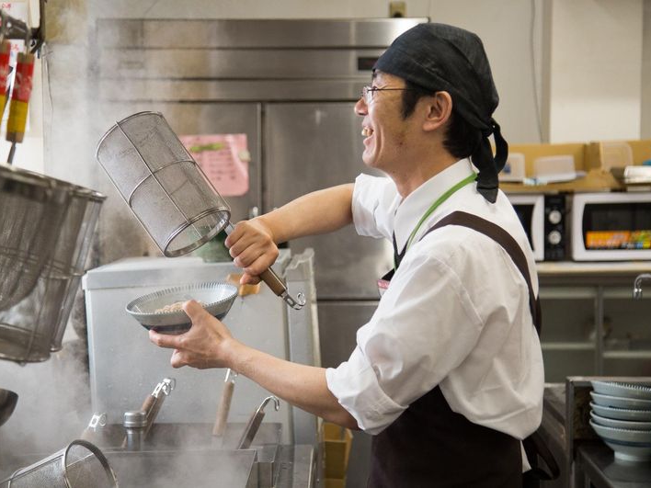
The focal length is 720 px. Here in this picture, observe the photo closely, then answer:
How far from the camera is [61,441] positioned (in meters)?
1.81

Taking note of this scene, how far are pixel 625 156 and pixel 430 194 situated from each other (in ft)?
9.65

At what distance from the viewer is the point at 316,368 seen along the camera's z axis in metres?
1.32

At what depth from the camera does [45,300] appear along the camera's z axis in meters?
0.84

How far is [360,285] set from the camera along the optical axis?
380cm

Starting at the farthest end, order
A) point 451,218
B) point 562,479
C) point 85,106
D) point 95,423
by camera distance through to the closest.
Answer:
point 85,106
point 562,479
point 95,423
point 451,218

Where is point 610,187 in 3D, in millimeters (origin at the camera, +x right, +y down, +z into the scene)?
(1516, -304, 3867)

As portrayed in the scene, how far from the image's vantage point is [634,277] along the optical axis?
3.67 meters

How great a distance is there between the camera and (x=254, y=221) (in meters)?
1.54

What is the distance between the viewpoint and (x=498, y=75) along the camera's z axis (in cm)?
467

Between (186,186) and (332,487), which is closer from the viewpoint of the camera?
(186,186)

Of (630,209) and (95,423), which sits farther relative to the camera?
(630,209)

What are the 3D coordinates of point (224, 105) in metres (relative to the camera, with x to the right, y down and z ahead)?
(-0.52, -0.72, 3.76)

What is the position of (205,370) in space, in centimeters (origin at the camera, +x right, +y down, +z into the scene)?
(-32, 34, 194)

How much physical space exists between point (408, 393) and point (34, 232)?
67 centimetres

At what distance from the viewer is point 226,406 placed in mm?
1750

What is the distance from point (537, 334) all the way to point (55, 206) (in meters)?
0.93

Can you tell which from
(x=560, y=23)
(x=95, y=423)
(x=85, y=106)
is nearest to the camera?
(x=95, y=423)

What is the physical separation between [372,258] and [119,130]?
2.67m

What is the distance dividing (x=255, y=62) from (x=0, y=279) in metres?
3.10

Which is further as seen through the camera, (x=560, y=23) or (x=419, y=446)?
(x=560, y=23)

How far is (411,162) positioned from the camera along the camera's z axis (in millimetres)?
1394

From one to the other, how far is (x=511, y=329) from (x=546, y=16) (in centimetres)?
381
